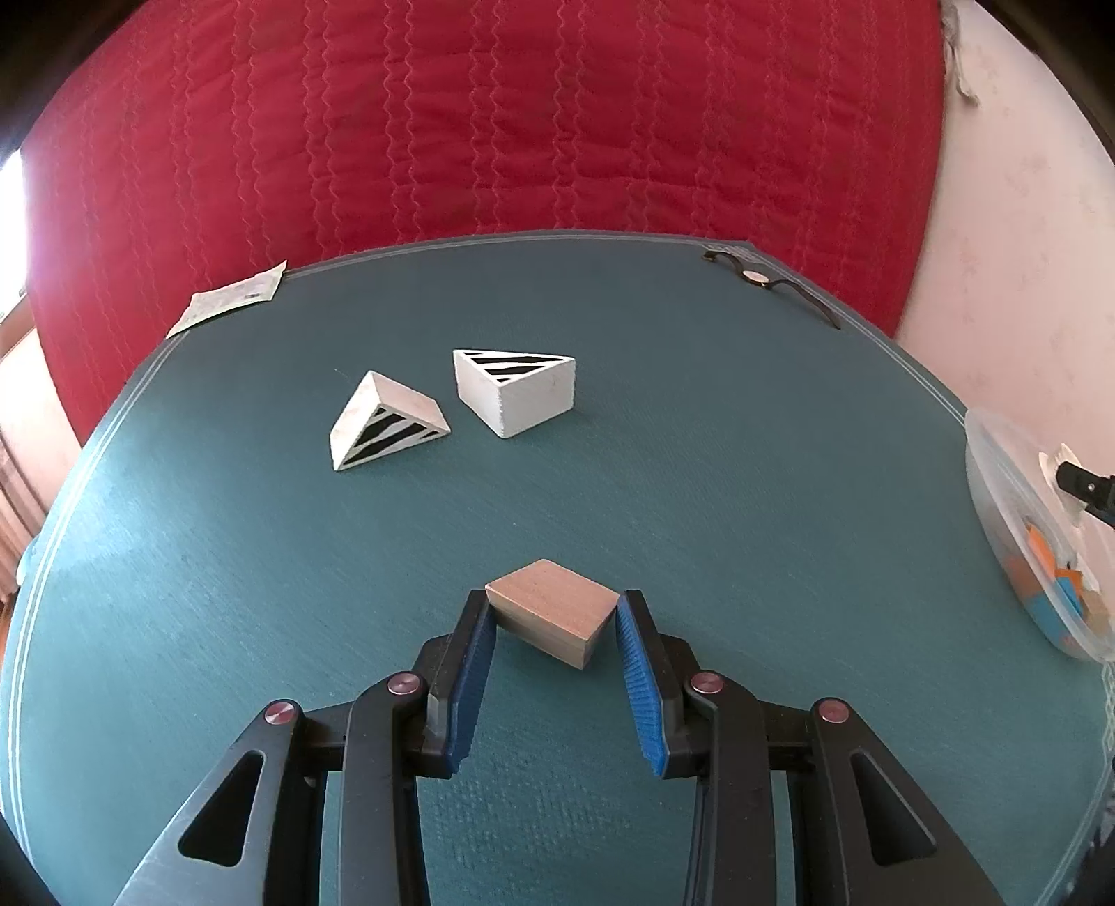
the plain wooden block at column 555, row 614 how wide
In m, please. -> 0.031 m
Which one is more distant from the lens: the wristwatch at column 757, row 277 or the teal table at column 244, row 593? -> the wristwatch
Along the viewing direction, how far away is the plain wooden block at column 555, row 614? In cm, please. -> 10.7 cm
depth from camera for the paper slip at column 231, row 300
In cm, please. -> 33.1 cm
